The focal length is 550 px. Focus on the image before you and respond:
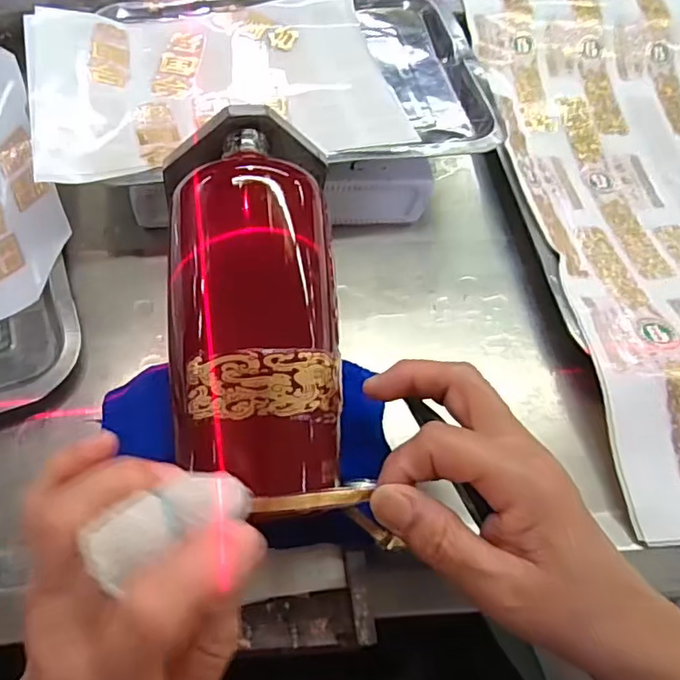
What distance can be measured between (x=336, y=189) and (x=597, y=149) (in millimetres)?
248

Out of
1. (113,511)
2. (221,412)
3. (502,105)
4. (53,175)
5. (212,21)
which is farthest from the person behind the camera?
(502,105)

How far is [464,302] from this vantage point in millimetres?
408

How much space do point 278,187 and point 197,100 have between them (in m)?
0.176

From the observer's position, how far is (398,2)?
0.456m

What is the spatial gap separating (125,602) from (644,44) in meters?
0.632

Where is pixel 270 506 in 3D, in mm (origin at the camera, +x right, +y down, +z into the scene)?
(-32, 68, 240)

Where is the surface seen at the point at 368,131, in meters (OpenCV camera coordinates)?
(0.018, -0.155, 0.395)

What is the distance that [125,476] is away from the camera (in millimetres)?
189

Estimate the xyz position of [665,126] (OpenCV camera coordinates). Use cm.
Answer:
(28.3, -19.4, 51.8)

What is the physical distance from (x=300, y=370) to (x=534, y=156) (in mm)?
339

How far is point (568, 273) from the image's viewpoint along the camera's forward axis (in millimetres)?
408

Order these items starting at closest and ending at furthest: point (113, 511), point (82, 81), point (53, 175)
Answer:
point (113, 511) < point (53, 175) < point (82, 81)

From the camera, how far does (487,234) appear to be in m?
0.452

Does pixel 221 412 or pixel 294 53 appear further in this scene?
pixel 294 53

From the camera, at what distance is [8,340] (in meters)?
0.339

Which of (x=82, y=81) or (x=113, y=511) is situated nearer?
(x=113, y=511)

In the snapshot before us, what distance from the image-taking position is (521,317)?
41.2 centimetres

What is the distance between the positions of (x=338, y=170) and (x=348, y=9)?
170mm

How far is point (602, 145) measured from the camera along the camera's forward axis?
19.59 inches

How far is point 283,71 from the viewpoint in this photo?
411 mm

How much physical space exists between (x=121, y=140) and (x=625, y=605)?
35.9 cm

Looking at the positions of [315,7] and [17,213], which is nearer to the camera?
[17,213]
